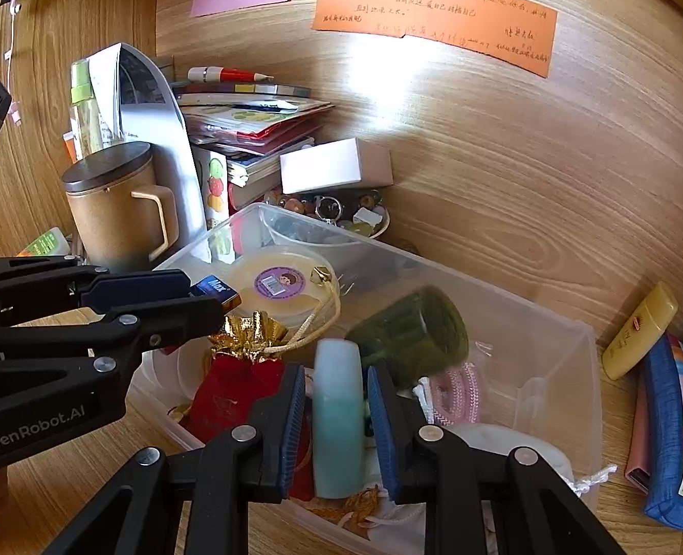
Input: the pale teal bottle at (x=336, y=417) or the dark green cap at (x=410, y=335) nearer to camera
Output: pale teal bottle
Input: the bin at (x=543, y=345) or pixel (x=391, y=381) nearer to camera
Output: pixel (x=391, y=381)
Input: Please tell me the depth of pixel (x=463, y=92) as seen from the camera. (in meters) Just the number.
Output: 0.211
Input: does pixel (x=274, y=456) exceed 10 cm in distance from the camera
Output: No
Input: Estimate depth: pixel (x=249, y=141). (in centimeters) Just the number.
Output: 21.2
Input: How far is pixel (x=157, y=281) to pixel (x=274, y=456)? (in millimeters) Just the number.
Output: 107
